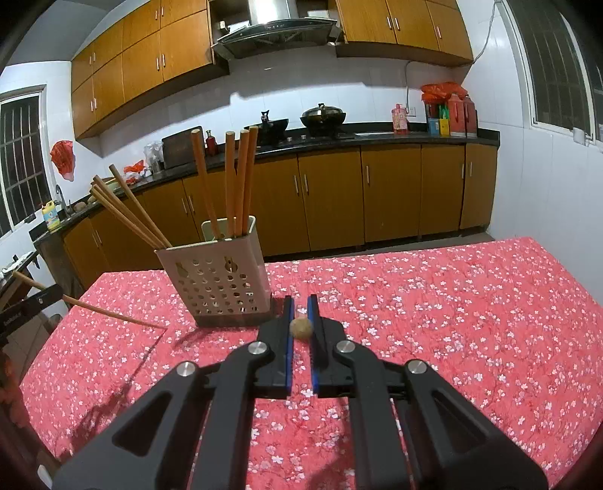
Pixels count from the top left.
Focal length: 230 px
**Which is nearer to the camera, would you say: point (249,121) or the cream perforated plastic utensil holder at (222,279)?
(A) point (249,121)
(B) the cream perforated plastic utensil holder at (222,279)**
(B)

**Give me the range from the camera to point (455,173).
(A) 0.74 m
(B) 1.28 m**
(B)

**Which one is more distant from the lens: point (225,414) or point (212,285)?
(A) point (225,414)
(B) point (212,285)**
(B)

